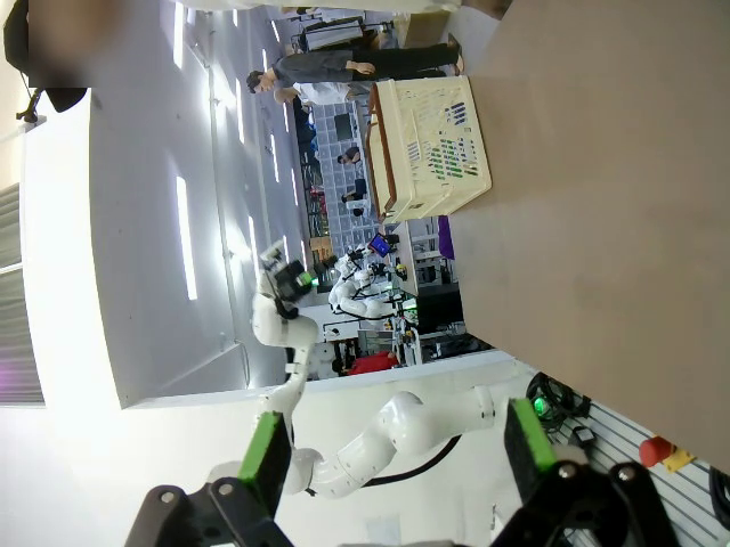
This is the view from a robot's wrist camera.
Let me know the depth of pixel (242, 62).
4.6 m

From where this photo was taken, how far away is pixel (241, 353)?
3.7 m

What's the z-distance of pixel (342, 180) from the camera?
5.5 m

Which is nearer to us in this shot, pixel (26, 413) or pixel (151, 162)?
pixel (26, 413)

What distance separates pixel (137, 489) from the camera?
1.8 m

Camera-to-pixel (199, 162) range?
3.3 m

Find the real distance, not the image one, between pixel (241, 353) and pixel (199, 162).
1.8 m

